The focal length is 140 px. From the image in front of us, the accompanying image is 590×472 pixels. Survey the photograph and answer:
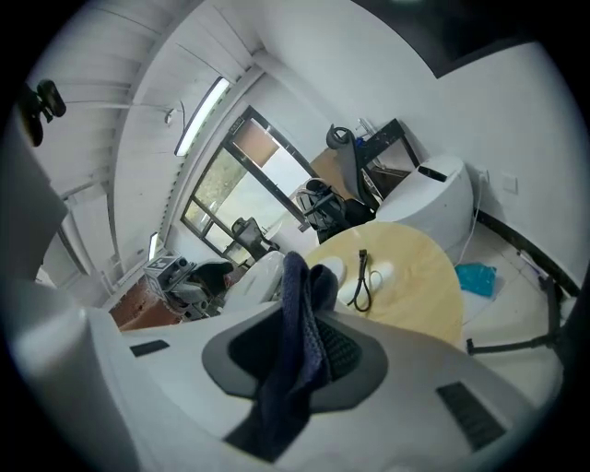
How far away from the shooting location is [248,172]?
2563 millimetres

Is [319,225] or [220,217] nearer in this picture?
[319,225]

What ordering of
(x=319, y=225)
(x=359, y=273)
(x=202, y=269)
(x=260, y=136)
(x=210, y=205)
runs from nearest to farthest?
(x=202, y=269)
(x=359, y=273)
(x=319, y=225)
(x=260, y=136)
(x=210, y=205)

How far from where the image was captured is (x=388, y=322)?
8.13 inches

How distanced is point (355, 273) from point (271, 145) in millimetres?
2664

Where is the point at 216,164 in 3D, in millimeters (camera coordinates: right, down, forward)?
(-1700, -1445, 2511)

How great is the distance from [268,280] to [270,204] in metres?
2.810

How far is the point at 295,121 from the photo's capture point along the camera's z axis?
185.9 centimetres

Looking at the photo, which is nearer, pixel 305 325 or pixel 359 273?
pixel 305 325

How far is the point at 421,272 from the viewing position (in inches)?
8.57

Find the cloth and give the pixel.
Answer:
[295,369]

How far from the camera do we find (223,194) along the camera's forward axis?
2.831m

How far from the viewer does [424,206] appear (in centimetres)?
55.5

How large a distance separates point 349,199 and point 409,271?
110.4 centimetres

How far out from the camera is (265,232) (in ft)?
10.417

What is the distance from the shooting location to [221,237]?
3.405 m

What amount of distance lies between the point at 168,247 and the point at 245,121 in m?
4.243

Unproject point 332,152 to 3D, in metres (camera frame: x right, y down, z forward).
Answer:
(0.545, -1.236, 1.920)
